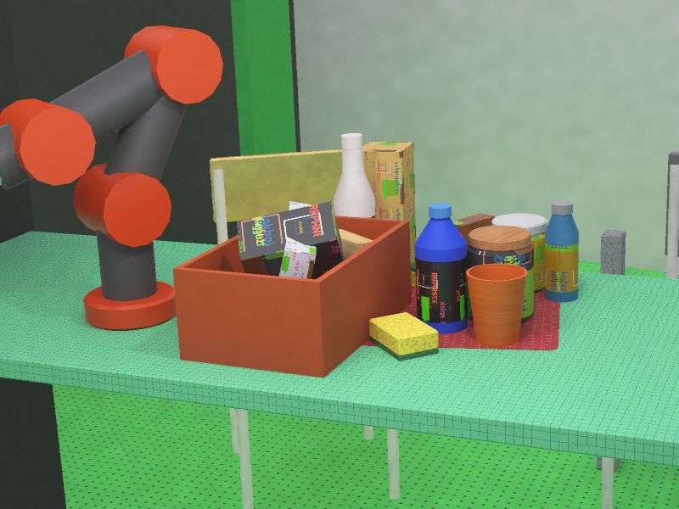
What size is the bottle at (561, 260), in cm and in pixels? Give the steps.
Physical span ~ 14.1 cm
Edge pixels: (561, 201), (561, 301)
Span in the image = 301 - 201 = 100 px
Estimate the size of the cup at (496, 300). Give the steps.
Physical span ~ 11.0 cm
Edge pixels: (496, 264), (496, 346)
Span in the image = 346 - 264 = 82 px
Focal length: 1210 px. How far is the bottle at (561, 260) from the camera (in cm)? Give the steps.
Distance = focal length * physical span / span in the image = 1210 * 14.1 / 100 = 170.6 cm
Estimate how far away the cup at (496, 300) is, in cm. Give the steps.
Distance = focal length * physical span / span in the image = 1210 * 11.0 / 82 = 162.3 cm
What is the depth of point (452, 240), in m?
1.55
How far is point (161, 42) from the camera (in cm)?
159.3
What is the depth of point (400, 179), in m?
1.78
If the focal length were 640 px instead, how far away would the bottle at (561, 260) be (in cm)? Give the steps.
Distance = focal length * physical span / span in the image = 640 * 14.1 / 100 = 90.2 cm
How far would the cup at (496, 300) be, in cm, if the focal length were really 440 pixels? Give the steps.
Distance = focal length * physical span / span in the image = 440 * 11.0 / 82 = 59.0 cm
